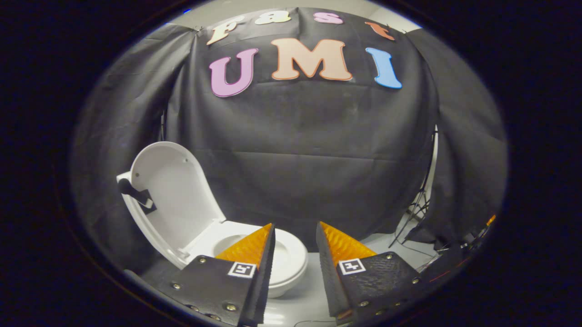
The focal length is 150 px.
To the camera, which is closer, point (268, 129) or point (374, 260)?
point (374, 260)

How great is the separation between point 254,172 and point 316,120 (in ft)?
1.326

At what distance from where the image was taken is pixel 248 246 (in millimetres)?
96

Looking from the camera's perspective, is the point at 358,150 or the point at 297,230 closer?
the point at 358,150

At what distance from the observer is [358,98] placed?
21.28 inches

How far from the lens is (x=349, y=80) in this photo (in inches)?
20.33

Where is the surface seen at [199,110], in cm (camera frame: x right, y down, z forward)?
(-54.3, -38.5, 65.9)

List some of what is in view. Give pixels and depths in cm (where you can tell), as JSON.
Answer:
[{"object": "white toilet", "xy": [291, 265]}, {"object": "pale floor", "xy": [386, 243], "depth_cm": 76.4}]

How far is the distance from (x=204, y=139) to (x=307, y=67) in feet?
2.211

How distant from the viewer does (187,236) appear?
0.389m

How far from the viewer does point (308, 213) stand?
2.406ft

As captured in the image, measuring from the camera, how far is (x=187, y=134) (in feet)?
2.221

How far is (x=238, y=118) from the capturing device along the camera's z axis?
649mm

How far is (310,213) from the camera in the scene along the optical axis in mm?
731

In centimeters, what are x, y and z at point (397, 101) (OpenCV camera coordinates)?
(48.2, -36.3, 50.3)

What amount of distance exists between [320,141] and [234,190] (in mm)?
539

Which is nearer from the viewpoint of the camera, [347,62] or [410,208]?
[347,62]

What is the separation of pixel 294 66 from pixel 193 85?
615mm
